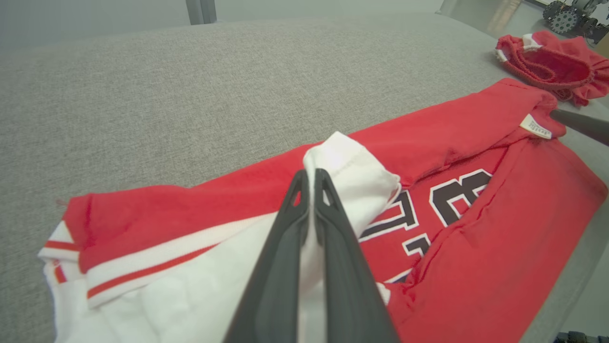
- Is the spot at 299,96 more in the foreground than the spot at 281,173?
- no
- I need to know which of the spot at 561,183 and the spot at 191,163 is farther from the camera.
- the spot at 561,183
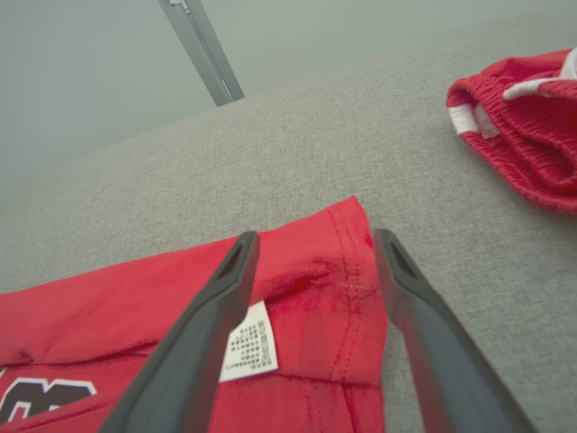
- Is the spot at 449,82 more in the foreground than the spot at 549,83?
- no
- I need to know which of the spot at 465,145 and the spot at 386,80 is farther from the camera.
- the spot at 386,80
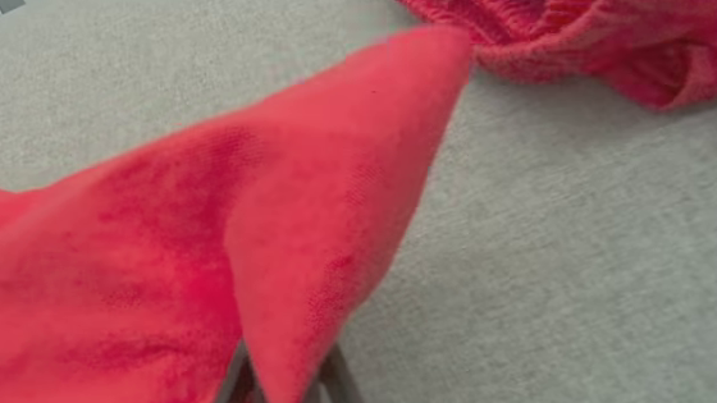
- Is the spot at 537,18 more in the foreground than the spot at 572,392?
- no
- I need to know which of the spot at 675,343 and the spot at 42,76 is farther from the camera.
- the spot at 42,76
